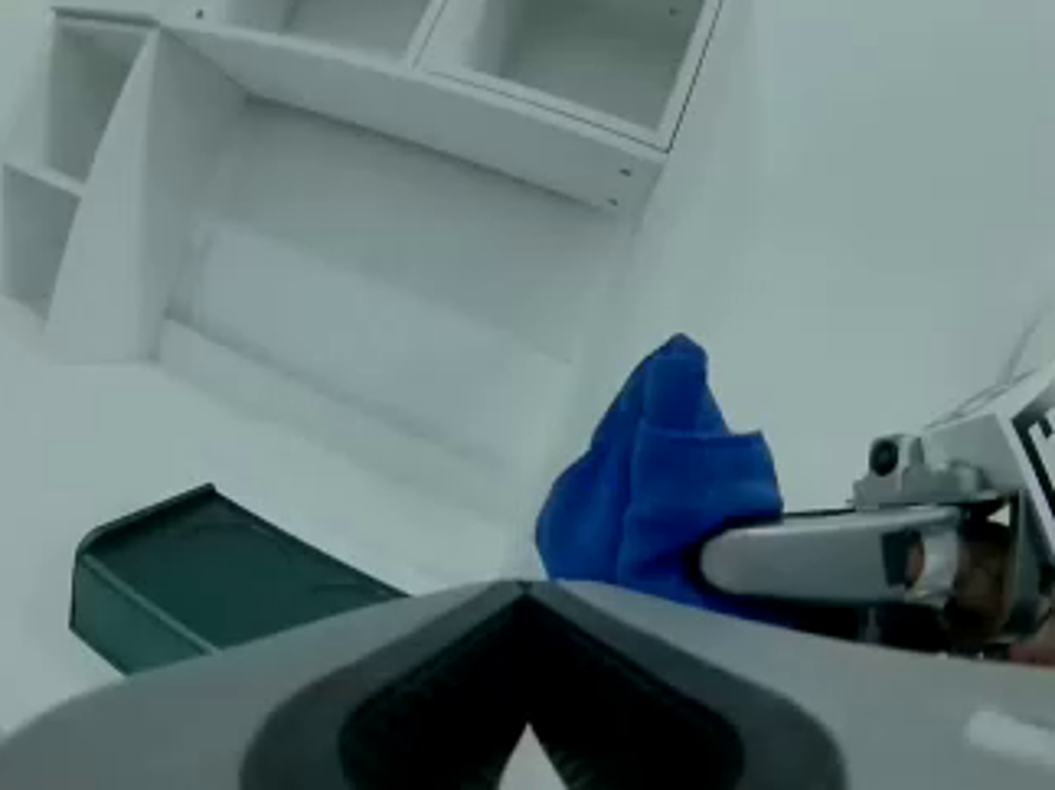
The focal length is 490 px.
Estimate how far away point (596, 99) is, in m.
0.70
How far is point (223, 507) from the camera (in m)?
0.36
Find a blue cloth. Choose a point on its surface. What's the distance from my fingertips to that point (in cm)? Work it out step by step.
Where the fingertips would meet: at (551, 561), depth ≈ 11.0 cm
Blue cloth: at (667, 474), depth ≈ 16.4 cm
Forward = object depth − fingertip depth = 16.4 − 11.0 = 5.4 cm
Right of the fingertips ≈ 4.4 cm
Down from the fingertips ≈ -0.5 cm
Total distance = √(forward² + right² + down²) = √(5.4² + 4.4² + (-0.5)²) = 7.0 cm
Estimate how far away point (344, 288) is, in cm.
76.2
